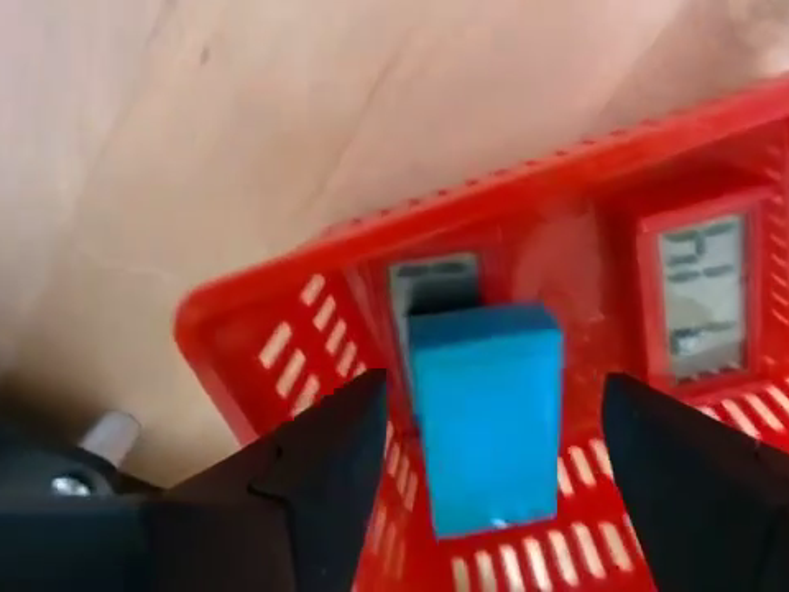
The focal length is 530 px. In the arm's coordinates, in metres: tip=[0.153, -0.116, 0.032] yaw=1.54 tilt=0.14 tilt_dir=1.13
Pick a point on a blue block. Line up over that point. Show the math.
Blue block: at (484, 352)
Going straight down, the gripper lands at: (479, 356)
Offset right in the image ≈ 0.002 m
Offset up in the image ≈ 0.001 m
Image right, in the arm's axes = (cos(yaw), sin(yaw)) = (cos(1.54), sin(1.54)) = (0.031, 1.000)
Image up, in the arm's axes = (-sin(yaw), cos(yaw)) = (-1.000, 0.031)
Move = offset right × image right + offset up × image up = 0.002 × (0.031, 1.000) + 0.001 × (-1.000, 0.031) = (-0.001, 0.002) m
New position = tip + move = (0.153, -0.116) + (-0.001, 0.002) = (0.152, -0.114) m
Distance to move = √((-0.001)² + 0.002²) = 0.002 m
Lined up before the move (within 0.02 m)? 0.002 < 0.02, so yes
